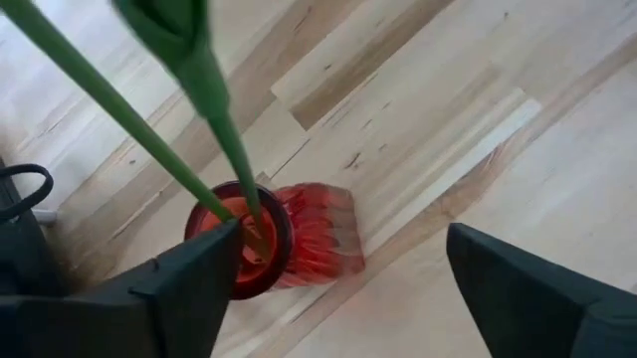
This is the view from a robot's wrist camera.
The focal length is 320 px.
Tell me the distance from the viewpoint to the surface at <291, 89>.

roughly 22.7 cm

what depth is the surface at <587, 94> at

roughly 18.1 cm

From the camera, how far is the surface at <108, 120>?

roughly 26.2 cm

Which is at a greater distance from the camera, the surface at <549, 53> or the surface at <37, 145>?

the surface at <37, 145>

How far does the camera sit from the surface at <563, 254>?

roughly 17.2 cm

